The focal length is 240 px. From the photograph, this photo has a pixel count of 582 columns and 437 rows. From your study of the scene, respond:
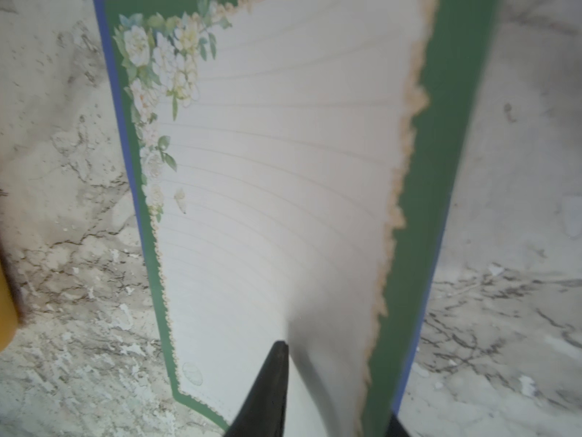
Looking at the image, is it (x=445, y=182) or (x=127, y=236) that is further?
(x=127, y=236)

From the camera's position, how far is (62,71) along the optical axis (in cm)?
14.4

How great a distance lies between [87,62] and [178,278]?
0.121 meters

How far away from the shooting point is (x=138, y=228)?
0.162 metres

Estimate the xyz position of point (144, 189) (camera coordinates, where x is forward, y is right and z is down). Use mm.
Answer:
(150, -85, -16)

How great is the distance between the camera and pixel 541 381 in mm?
107

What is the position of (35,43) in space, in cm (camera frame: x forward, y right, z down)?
(14.4, -14.0, -9.0)

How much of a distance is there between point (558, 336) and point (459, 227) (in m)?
0.063

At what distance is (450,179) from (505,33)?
0.155 ft

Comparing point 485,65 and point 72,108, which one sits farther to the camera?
point 72,108

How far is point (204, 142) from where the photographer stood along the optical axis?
12.5 cm

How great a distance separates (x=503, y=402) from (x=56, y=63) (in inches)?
11.40

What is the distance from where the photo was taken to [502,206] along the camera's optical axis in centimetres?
9.1

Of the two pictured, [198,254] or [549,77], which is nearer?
[549,77]

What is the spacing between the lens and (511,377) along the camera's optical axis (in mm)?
111

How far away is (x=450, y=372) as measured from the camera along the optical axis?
0.394 ft

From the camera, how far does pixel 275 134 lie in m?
0.108

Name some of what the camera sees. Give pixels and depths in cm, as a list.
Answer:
- green-bordered sheet (278, 170): 11.3 cm
